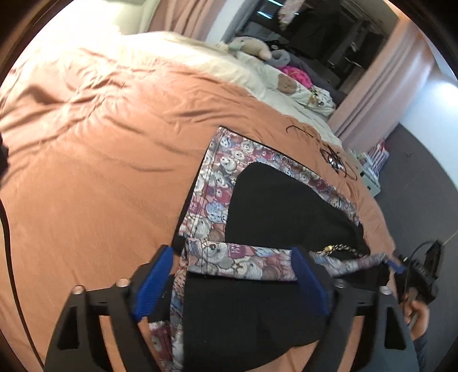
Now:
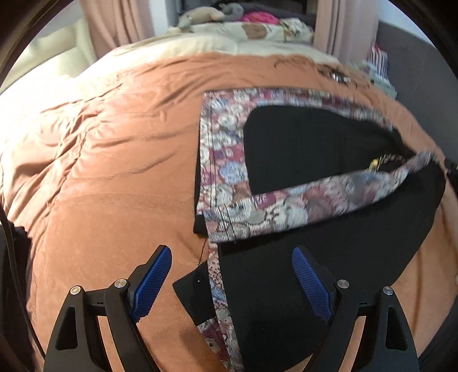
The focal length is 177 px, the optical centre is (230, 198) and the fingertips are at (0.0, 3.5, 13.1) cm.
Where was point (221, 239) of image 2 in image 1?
[196, 271]
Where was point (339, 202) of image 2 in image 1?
[289, 272]
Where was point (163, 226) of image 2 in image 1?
[144, 229]
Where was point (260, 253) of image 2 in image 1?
[219, 284]
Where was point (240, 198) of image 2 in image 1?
[216, 237]
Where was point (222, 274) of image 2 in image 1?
[185, 289]
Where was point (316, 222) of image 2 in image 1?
[267, 278]
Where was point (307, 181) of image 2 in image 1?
[271, 246]
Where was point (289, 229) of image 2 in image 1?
[246, 279]
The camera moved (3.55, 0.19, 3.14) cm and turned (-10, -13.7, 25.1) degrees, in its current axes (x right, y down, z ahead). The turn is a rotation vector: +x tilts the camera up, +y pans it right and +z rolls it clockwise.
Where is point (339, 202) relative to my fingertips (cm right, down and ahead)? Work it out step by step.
Same point in image 1: (289, 272)
Lens distortion: too large to triangulate
Estimated depth ≈ 15.8 cm
Right of the camera ≈ 11.3 cm
Down from the camera ≈ 0.4 cm
Offset = (right, down, depth) - fingertips = (11.3, 0.4, 15.8) - (0.0, 3.5, 13.1) = (11.3, -3.1, 2.7) cm
Between the fingers? no
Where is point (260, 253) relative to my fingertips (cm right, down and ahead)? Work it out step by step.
Same point in image 1: (219, 284)
Lens distortion: small
With the camera's turn undone = (219, 284) rotated by (10, 13.7, -25.1) degrees = (290, 239)
Parallax in x = 290 - 260 = 30 px
Pixels from centre = 290 - 230 = 60 px
Depth = (focal length * move right - pixels from centre * move ahead) / parallax = (177 * 3.55 - 60 * 3.14) / 30 = (628.35 - 188.4) / 30 = 439.95 / 30 = 14.7 cm
Right of the camera ≈ 2.6 cm
Down from the camera ≈ 4.7 cm
Offset = (right, down, depth) - fingertips = (2.6, 4.7, 14.7) - (0.0, 3.5, 13.1) = (2.6, 1.2, 1.6) cm
Between the fingers? maybe
